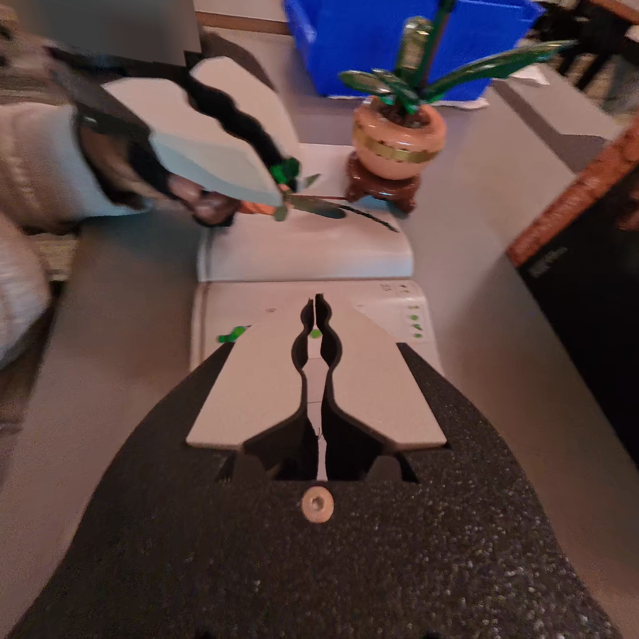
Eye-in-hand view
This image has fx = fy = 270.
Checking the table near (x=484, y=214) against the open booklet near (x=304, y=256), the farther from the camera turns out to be the table.
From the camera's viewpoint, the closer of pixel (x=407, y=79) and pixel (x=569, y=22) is pixel (x=407, y=79).
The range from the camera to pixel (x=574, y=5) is 160.1 cm.
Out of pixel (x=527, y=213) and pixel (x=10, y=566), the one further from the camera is pixel (x=527, y=213).
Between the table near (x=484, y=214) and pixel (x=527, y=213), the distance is 5.7 cm.
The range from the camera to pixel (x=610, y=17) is 133.0 cm.
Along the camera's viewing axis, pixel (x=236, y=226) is 23.9 cm out.
